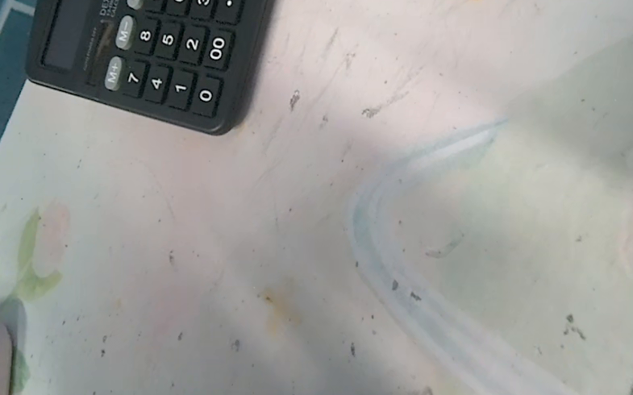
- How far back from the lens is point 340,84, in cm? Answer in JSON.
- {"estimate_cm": 23.4}
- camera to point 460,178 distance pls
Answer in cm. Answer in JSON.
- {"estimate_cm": 19.9}
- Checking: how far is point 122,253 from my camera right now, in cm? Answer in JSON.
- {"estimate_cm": 31.3}
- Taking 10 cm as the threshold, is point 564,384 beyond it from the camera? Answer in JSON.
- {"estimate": true}
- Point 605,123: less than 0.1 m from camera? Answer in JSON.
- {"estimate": false}
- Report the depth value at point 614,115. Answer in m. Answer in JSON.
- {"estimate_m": 0.169}
